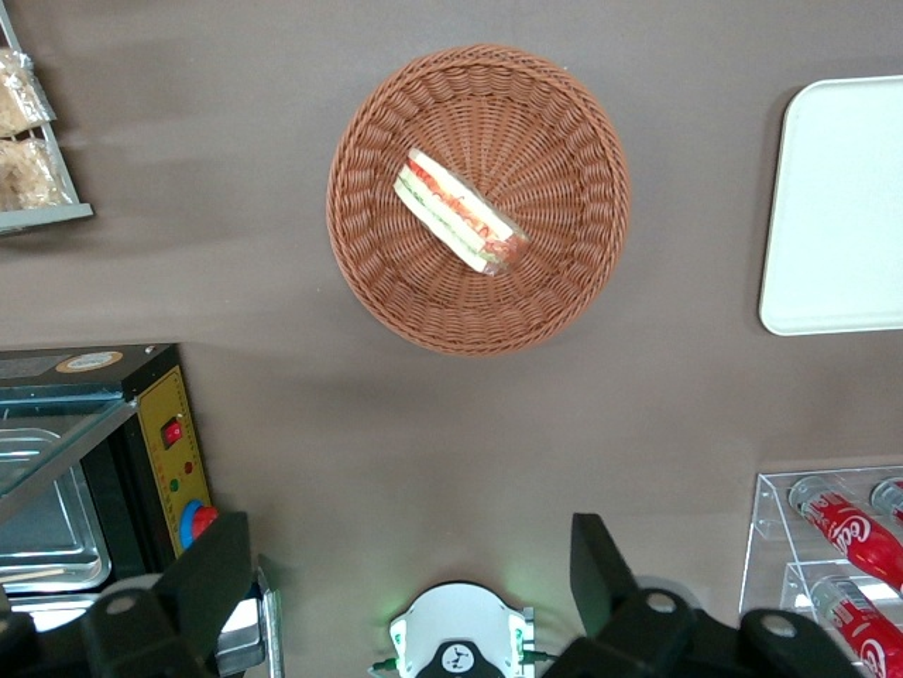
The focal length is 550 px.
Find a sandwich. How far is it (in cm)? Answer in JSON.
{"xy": [455, 212], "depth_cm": 48.4}
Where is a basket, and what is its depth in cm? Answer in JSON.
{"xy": [423, 304], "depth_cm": 58.9}
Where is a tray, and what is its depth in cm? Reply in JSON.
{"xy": [840, 212], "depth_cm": 58.5}
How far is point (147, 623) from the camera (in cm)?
9.9
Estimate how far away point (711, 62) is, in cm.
53.9
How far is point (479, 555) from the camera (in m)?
0.72
